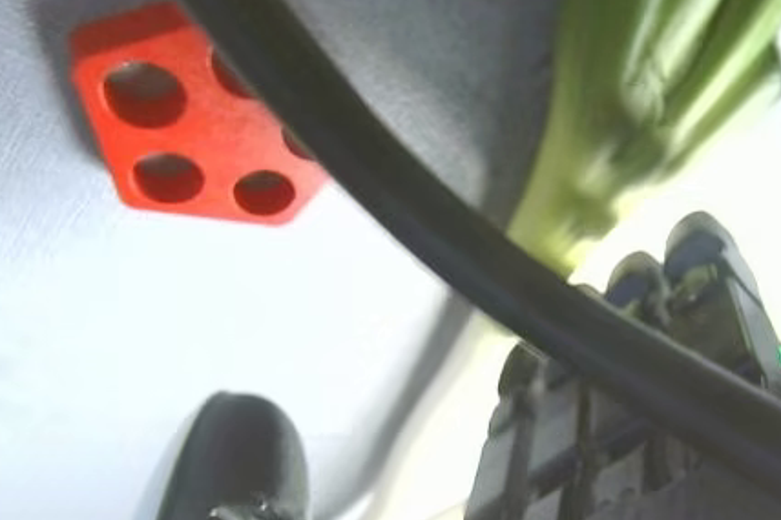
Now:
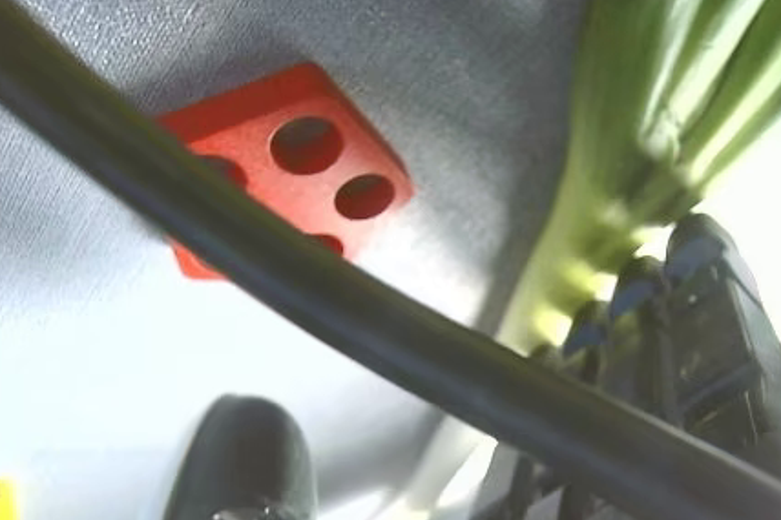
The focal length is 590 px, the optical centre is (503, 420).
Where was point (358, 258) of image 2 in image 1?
[315, 210]
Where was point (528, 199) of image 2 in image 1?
[494, 163]
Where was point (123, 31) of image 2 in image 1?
out of view
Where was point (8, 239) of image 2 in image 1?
out of view
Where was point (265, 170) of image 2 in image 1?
[207, 87]
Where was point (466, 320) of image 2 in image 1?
[433, 295]
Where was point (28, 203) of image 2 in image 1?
out of view
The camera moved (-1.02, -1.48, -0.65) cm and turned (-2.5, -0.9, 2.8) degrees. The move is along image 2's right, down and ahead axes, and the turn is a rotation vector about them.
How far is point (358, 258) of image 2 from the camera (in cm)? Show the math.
In image 1: (315, 210)
Lens distortion: small
With the camera's turn undone = (315, 210) rotated by (2.5, 0.9, -2.8) degrees = (311, 191)
Shift in y = 191 - 258 = -67 px
Pixels from centre = 191 - 420 = -229 px
Depth = (focal length · move down - pixels from centre · move ahead) / shift = (590 · (-1.48) - (-229) · (-0.65)) / (-67) = (-873.2 - 148.85) / (-67) = -1022.05 / (-67) = 15.3 cm
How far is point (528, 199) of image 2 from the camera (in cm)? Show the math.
In image 1: (494, 163)
Lens distortion: small
With the camera's turn undone = (494, 163) rotated by (2.5, 0.9, -2.8) degrees = (490, 132)
Shift in y = 132 - 199 = -67 px
Pixels from centre = 132 - 420 = -288 px
Depth = (focal length · move down - pixels from centre · move ahead) / shift = (590 · (-1.48) - (-288) · (-0.65)) / (-67) = (-873.2 - 187.2) / (-67) = -1060.4 / (-67) = 15.8 cm
